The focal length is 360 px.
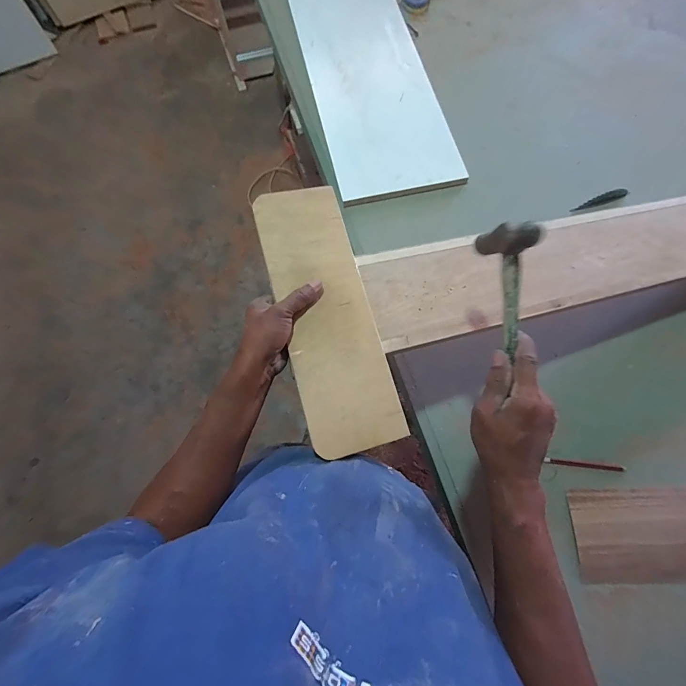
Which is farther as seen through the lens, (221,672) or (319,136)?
(319,136)

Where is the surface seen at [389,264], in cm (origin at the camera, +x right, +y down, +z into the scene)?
(6.8, -11.5, 51.2)

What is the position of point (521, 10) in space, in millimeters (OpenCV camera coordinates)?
(512, -954, 987)

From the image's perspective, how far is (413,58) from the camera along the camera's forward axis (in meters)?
0.922

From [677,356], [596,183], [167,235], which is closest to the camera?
[677,356]

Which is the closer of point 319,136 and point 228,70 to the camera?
point 319,136

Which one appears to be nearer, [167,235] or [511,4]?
[511,4]

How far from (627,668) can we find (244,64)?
296.4 centimetres

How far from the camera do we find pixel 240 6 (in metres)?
1.924

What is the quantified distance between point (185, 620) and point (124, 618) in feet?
0.104

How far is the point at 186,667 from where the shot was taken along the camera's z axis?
0.582 feet

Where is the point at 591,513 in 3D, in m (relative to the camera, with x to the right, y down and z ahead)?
(0.412, 0.283, 0.586)

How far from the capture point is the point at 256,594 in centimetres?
21.7

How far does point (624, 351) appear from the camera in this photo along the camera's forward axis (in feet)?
2.178

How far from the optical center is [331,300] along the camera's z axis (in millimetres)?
469

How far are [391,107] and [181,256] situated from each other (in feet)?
4.269

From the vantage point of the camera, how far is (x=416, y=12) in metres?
0.990

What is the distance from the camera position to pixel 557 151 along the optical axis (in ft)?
2.728

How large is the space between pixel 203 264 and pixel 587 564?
1.775 meters

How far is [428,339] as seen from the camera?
49.3 centimetres

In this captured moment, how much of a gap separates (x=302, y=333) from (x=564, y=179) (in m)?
0.761

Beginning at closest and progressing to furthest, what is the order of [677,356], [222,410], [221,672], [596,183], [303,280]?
[221,672] → [222,410] → [303,280] → [677,356] → [596,183]

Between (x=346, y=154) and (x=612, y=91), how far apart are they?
2.280ft
